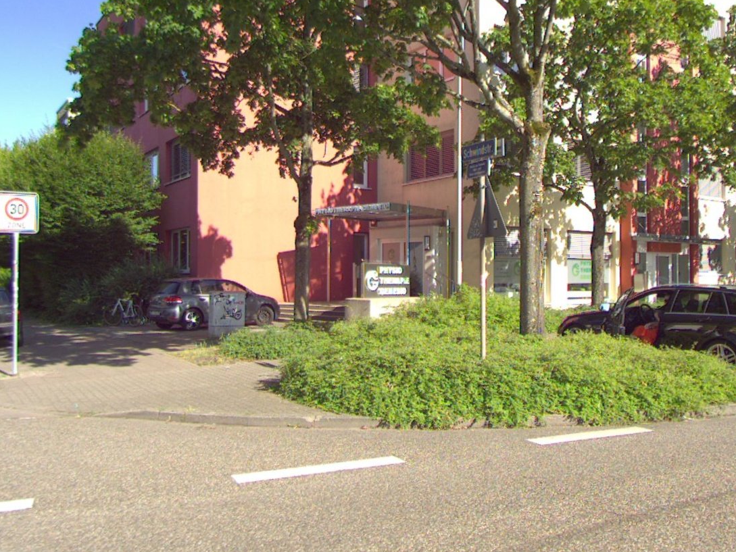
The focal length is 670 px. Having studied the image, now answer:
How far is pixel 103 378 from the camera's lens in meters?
10.5

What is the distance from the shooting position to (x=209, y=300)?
50.4 ft

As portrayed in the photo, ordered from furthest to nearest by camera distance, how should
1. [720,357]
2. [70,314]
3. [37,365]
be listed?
[70,314] → [37,365] → [720,357]

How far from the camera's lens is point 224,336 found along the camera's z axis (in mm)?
13175

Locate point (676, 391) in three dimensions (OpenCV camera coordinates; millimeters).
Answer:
(3679, 1326, 8080)

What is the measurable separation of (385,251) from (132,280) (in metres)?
9.17

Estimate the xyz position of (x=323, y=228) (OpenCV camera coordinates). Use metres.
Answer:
(-1.78, -1.81, 26.34)

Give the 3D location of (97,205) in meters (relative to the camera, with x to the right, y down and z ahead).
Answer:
(-9.68, -2.42, 23.48)

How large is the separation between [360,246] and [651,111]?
528 inches

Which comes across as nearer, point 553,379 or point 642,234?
point 553,379

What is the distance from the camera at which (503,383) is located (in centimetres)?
775

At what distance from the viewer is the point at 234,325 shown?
15720mm

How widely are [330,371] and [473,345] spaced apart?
1.88m

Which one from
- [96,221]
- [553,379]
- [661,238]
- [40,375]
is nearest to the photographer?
[553,379]

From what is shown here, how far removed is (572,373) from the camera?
7972 millimetres

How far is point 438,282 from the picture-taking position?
23843 millimetres

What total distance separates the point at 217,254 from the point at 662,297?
1614 cm

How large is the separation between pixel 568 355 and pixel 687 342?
228 cm

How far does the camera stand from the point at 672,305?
11.4 m

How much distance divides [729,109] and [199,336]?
1638 centimetres

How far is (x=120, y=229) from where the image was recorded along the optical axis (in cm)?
2405

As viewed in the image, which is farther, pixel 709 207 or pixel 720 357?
pixel 709 207

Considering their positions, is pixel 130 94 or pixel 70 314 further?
pixel 70 314
